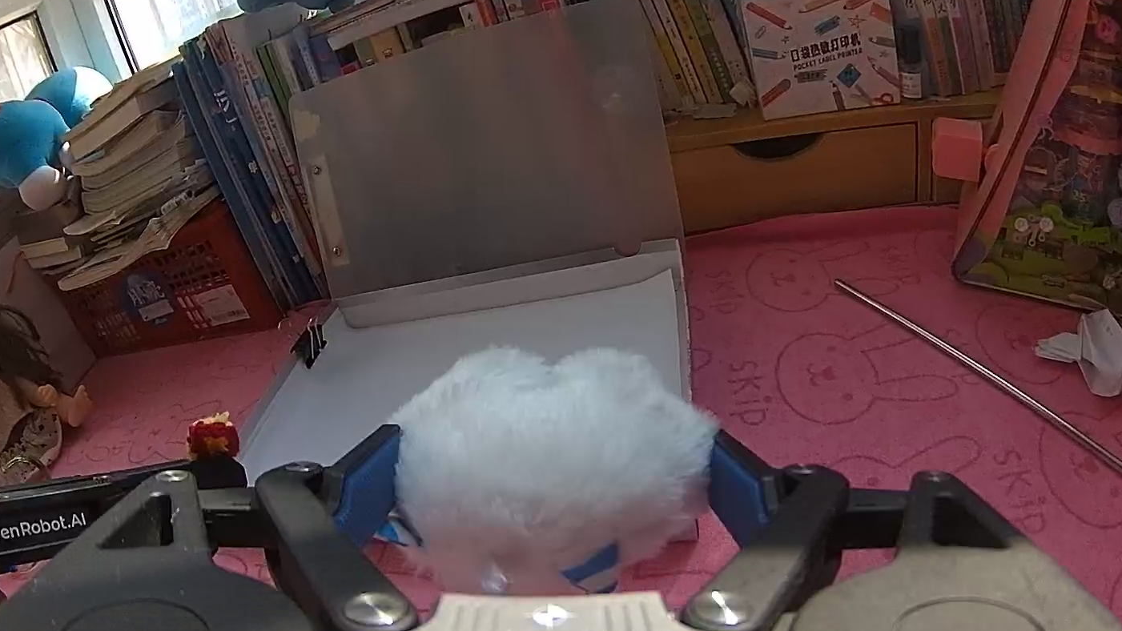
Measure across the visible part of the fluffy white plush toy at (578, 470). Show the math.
Physical size: about 6.5 cm
Endpoints: (396, 469), (707, 472)
Apparent size = sqrt((707 - 396)^2 + (472 - 469)^2) = 311 px
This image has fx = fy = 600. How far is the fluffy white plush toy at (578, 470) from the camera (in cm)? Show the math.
Distance = focal length * physical size / apparent size = 600 * 6.5 / 311 = 12.5 cm
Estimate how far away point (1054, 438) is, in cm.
22.4
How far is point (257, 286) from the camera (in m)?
0.552
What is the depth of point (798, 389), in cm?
32.1
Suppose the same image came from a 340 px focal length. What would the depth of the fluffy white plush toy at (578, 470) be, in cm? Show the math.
Distance = focal length * physical size / apparent size = 340 * 6.5 / 311 = 7.1 cm
